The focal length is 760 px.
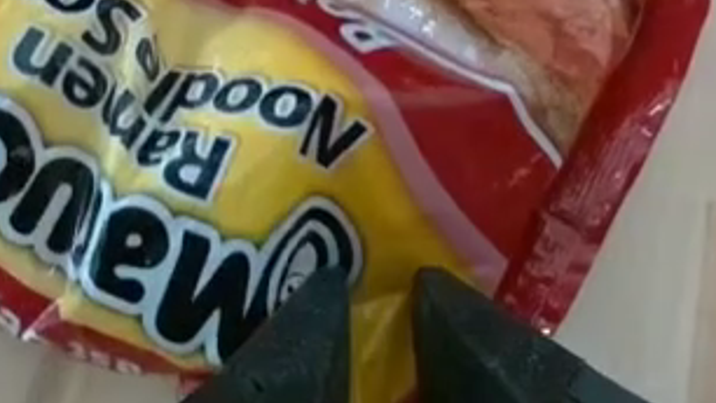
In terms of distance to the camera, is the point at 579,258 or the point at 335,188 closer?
the point at 335,188

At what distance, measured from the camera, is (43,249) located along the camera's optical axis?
0.314 feet

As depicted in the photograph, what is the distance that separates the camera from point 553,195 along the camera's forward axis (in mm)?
116

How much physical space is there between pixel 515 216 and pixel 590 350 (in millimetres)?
31

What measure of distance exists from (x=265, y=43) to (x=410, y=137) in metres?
0.023

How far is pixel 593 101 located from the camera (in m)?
0.113

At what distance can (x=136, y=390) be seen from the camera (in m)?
0.118

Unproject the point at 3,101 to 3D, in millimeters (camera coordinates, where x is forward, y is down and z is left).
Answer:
(95, -13, 46)

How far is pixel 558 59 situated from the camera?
0.110 m

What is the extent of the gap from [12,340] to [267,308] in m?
0.051

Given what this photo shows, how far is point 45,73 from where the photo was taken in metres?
0.096

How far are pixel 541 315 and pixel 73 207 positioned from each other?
7.0 centimetres

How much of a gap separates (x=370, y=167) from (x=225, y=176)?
19mm

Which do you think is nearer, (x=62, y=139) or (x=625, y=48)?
(x=62, y=139)

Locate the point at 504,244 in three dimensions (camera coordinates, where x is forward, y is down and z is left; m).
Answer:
(0.107, 0.006, -0.020)

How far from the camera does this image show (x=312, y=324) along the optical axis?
85mm

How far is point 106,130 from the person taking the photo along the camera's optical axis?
97mm

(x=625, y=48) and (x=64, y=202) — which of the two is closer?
(x=64, y=202)

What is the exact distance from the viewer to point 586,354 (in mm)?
123

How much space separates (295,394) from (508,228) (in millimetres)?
48

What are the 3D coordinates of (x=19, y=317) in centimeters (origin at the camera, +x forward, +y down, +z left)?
(9.7, 1.5, 4.4)
